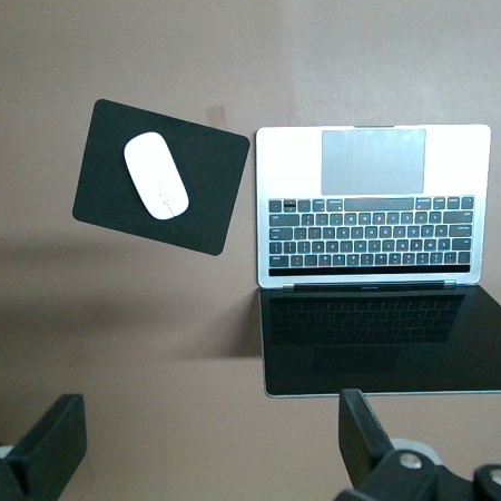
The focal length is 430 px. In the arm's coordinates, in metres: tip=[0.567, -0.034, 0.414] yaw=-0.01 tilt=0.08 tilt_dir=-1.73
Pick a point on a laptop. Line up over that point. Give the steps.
Laptop: at (375, 306)
Spot straight below the gripper: (237, 232)
Error right in the picture: about 0.173 m
Error up in the picture: about -0.090 m
Picture right, in the arm's axes = (cos(yaw), sin(yaw)) = (cos(-0.01), sin(-0.01)) = (1.000, -0.010)
Picture up, in the arm's axes = (-sin(yaw), cos(yaw)) = (0.010, 1.000)
Move = error right * picture right + error up * picture up = 0.173 * (1.000, -0.010) + (-0.090) * (0.010, 1.000) = (0.172, -0.092) m
Goal = tip + move = (0.567, -0.034) + (0.172, -0.092) = (0.739, -0.126) m
Distance to move = sqrt(0.172^2 + (-0.092)^2) = 0.195 m
Lined up before moving (within 0.02 m)? 0.195 >= 0.02, so no
